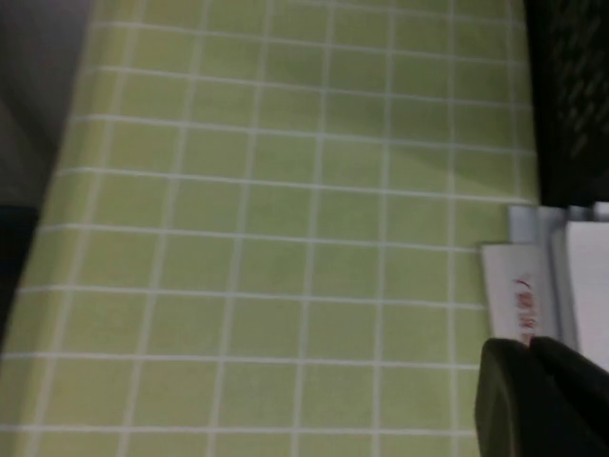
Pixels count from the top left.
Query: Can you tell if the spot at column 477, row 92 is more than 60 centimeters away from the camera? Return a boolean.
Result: false
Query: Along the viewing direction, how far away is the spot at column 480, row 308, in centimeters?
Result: 38.9 centimeters
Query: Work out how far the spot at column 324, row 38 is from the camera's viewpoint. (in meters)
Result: 0.470 meters
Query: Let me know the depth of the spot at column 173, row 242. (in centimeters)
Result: 38.5 centimeters
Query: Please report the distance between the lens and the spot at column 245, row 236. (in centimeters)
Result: 39.2 centimeters
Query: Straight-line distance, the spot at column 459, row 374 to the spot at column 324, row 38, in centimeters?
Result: 28.0 centimeters
